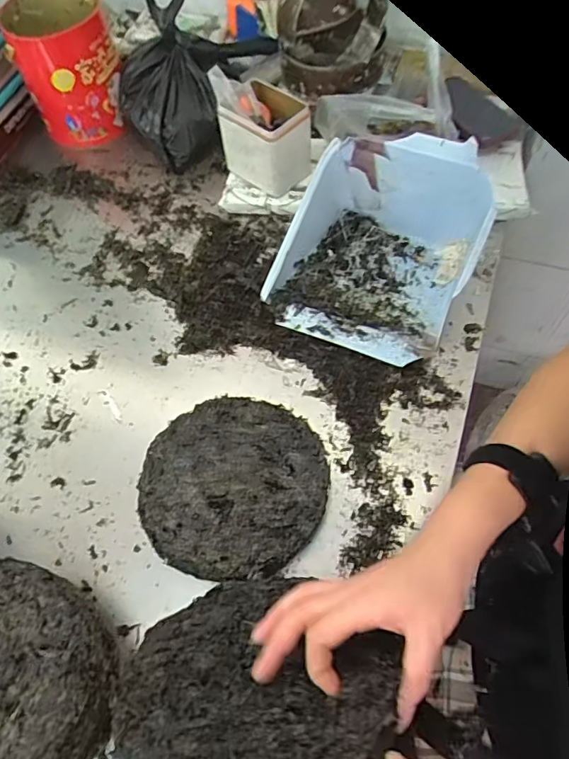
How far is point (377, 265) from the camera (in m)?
0.58
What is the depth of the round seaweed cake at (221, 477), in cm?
56.0
